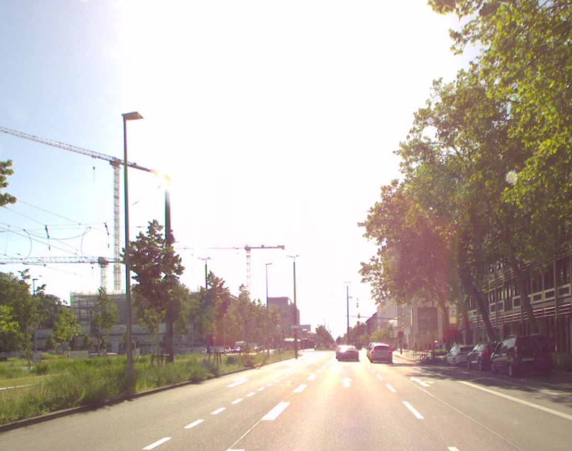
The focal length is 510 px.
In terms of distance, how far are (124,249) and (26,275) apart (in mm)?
14334

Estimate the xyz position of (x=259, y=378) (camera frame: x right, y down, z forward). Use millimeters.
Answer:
(-1086, 6391, 21209)

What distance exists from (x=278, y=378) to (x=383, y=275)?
984 inches

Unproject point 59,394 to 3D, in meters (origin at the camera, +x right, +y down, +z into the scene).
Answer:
(-6.15, 4.56, 14.03)

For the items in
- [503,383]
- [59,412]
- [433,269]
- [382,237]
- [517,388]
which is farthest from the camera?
[382,237]

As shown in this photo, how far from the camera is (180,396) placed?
557 inches

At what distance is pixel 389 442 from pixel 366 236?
35738mm

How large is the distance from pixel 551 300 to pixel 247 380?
27.9 metres

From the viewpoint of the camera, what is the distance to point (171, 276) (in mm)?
21383

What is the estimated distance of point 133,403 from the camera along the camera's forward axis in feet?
41.4

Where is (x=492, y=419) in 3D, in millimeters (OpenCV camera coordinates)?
(3991, 3633, 9067)

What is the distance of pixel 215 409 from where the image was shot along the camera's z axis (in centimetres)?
1126

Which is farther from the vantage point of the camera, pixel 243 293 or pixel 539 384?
pixel 243 293

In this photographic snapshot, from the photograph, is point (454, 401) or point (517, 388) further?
point (517, 388)

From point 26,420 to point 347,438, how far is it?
6.17 metres

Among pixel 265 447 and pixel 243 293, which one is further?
pixel 243 293

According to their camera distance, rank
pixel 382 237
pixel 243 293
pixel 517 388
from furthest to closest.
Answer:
pixel 382 237 → pixel 243 293 → pixel 517 388

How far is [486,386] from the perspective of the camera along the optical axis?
53.1 feet

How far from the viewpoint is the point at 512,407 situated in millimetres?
10848

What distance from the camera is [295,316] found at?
2933 inches

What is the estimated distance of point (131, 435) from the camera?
324 inches

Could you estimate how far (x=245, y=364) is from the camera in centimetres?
3245

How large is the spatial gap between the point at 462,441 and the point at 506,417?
290cm
